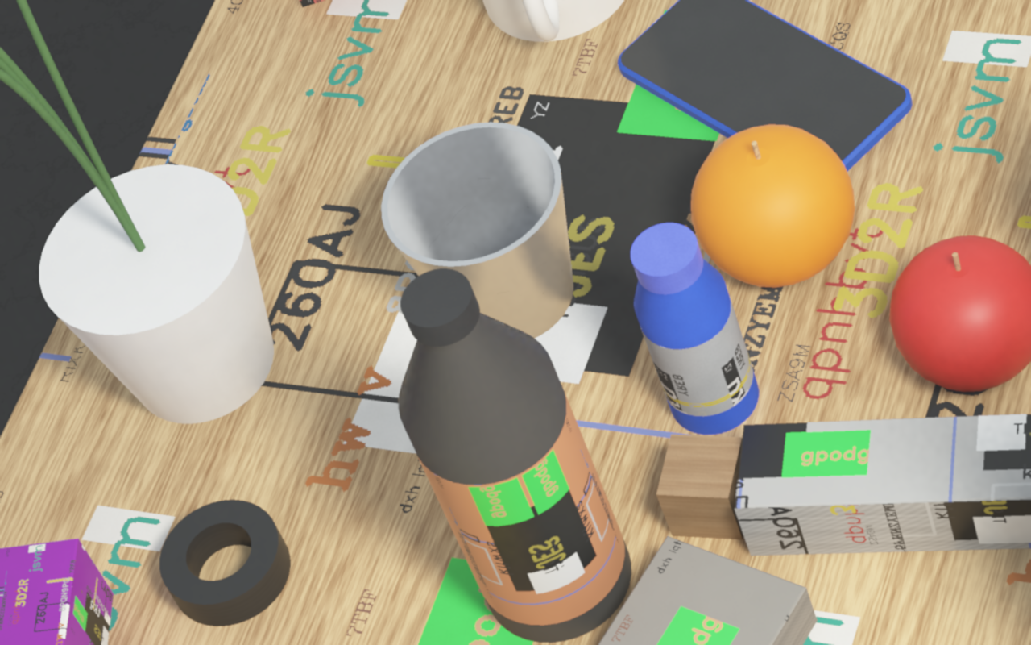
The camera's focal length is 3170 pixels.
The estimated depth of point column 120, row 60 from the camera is 2.98 m.
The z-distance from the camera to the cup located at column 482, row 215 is 1.54 m.
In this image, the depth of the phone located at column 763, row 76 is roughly 1.58 m.
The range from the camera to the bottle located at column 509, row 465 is 1.31 m.
